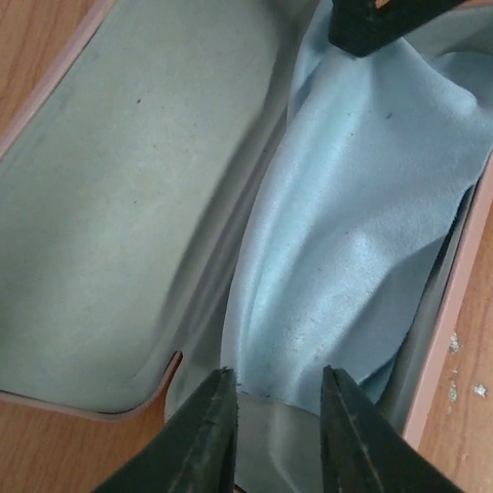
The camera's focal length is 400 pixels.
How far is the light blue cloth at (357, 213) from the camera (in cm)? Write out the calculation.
Real size ≈ 11.7 cm
Endpoints: (294, 405), (412, 50)
Size in pixels = √((412 − 294)² + (405 − 50)²) = 374 px
Distance from the camera = focal length × real size / size in pixels = 400 × 11.7 / 374 = 12.5 cm
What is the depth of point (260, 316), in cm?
11.4
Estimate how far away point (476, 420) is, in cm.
12.9
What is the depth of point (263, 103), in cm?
16.2
